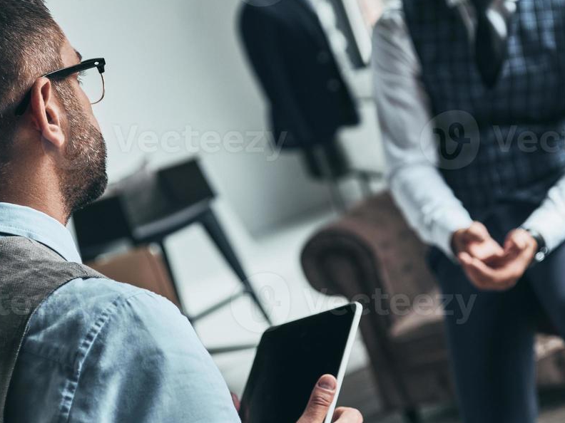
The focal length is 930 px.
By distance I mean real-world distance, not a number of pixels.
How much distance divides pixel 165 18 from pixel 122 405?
541 centimetres

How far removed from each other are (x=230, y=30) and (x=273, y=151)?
885 mm

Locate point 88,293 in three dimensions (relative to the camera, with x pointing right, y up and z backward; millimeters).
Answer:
(-161, -67, -778)

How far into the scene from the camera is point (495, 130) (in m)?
1.87

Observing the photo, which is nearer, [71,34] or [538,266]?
[538,266]

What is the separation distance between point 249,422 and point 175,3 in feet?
17.0

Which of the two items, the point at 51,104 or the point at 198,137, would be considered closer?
the point at 51,104

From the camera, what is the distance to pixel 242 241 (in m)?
5.19

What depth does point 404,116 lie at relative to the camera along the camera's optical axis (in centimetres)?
198

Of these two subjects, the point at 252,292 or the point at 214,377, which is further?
the point at 252,292

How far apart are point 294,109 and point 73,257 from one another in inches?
135

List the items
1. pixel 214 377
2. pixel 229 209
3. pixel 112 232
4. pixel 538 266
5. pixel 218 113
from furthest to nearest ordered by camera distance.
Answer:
1. pixel 218 113
2. pixel 229 209
3. pixel 112 232
4. pixel 538 266
5. pixel 214 377

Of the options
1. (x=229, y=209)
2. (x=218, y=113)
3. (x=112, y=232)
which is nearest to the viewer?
(x=112, y=232)

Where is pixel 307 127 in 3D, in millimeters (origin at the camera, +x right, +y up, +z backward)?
(119, 398, -4347)

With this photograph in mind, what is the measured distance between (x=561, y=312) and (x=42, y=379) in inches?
44.6

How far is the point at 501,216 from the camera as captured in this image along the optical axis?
184 centimetres

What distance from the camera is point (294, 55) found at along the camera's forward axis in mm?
4195

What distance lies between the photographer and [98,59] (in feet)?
3.20

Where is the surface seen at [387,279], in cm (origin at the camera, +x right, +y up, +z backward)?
(29, -19, -257)

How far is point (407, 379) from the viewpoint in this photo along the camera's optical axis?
2623 millimetres

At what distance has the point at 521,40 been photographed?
1850 mm

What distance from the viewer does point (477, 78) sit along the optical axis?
6.14ft

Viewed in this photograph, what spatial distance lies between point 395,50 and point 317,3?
12.5 ft
